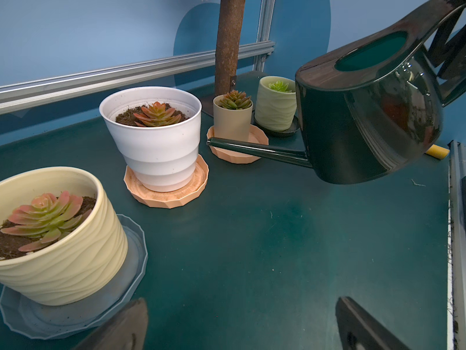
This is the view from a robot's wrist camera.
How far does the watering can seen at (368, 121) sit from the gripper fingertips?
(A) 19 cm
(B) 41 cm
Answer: A
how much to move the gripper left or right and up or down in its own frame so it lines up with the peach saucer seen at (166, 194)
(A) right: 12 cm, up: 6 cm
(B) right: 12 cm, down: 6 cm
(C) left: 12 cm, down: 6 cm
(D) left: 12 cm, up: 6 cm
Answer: C
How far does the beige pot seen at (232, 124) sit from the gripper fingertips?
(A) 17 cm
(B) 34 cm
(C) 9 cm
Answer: B
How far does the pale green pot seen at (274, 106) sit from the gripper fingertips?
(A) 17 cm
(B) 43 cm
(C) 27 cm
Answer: B
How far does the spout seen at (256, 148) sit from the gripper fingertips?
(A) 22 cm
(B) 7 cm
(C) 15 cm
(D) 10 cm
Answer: A
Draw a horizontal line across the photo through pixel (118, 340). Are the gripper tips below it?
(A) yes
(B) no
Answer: B
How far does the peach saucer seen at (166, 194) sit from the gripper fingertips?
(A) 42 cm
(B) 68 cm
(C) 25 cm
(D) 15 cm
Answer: C
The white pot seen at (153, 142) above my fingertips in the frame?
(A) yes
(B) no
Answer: A
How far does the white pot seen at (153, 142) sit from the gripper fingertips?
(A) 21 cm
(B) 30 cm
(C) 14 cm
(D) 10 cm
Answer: A
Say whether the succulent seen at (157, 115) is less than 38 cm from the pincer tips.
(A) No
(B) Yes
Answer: B
